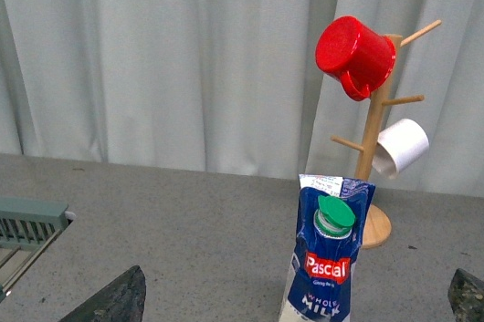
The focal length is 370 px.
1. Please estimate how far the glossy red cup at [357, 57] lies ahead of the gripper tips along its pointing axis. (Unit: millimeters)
351
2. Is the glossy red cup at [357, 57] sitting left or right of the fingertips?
right
